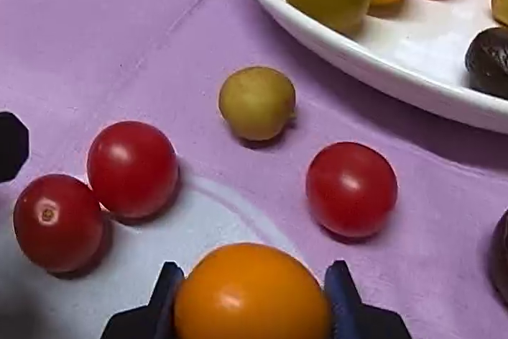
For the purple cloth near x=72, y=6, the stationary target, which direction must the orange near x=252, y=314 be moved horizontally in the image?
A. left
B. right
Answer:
A. left
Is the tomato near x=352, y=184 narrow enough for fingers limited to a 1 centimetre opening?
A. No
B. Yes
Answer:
A. No
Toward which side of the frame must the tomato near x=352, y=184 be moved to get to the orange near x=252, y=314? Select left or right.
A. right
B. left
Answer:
B. left
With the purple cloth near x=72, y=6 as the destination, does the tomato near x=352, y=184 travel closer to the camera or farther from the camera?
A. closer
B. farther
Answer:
B. farther
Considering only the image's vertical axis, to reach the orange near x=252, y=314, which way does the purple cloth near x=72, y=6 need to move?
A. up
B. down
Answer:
B. down
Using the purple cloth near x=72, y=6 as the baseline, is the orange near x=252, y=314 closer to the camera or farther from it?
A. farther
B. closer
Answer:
B. closer
